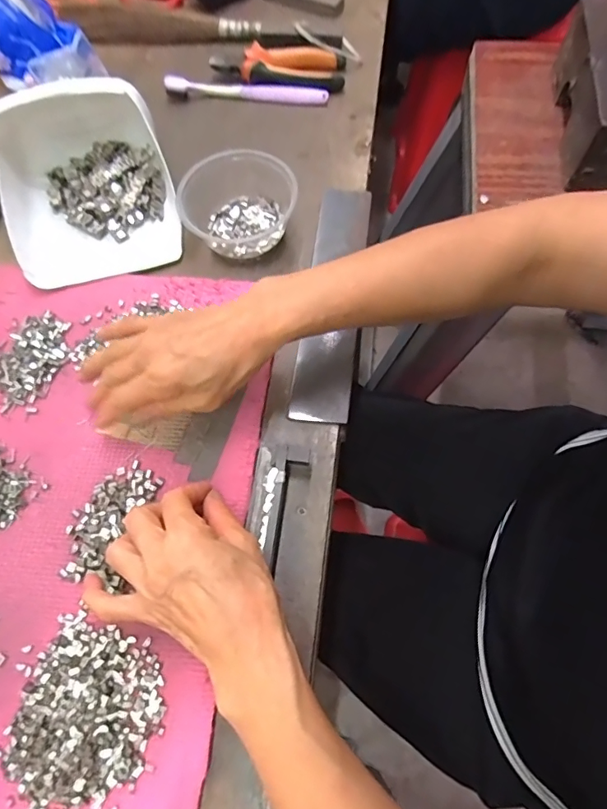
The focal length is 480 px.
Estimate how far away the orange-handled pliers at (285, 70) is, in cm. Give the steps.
Opposite edges: (209, 59), (343, 75)
Real size parallel to the image plane ≈ 15.4 cm
Size in pixels = sqrt((343 - 209)^2 + (75 - 59)^2) = 135 px
Depth = focal length * real size / size in pixels = 480 * 15.4 / 135 = 54.8 cm
